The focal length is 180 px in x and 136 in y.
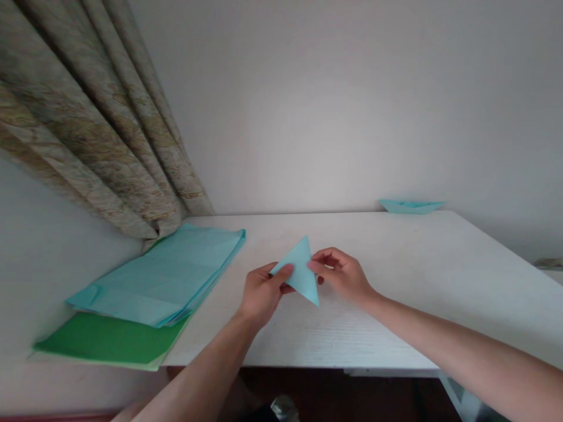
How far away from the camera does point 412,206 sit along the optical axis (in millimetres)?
550

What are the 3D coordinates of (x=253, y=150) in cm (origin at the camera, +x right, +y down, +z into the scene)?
(-9.9, -28.8, 66.2)

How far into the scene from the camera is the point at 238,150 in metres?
0.680

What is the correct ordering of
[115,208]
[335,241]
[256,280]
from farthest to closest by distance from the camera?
[335,241], [115,208], [256,280]

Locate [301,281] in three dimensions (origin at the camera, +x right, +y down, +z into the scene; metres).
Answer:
(0.035, 0.157, 0.309)

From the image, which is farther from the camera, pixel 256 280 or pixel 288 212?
pixel 288 212

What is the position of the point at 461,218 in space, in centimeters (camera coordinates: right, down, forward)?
(54.6, 3.1, 49.7)

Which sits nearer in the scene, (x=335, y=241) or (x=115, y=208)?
(x=115, y=208)

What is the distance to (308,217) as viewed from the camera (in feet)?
1.955

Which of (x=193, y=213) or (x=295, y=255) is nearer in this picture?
(x=295, y=255)

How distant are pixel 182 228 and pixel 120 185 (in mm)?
241

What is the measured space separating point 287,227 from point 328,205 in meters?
0.186

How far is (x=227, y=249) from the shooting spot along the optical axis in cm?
47.6

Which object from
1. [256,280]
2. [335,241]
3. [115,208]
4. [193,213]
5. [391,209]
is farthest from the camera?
[193,213]

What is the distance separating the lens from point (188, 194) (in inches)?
22.49

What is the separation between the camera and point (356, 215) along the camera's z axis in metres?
0.589

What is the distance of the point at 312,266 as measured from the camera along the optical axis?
12.13 inches

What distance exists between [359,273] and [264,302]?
0.500 ft

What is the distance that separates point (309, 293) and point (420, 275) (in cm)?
24.3

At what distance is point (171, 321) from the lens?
0.336 meters

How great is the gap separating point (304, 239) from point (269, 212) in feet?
1.296

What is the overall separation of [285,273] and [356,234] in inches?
10.48

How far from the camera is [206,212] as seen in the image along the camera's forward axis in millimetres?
634
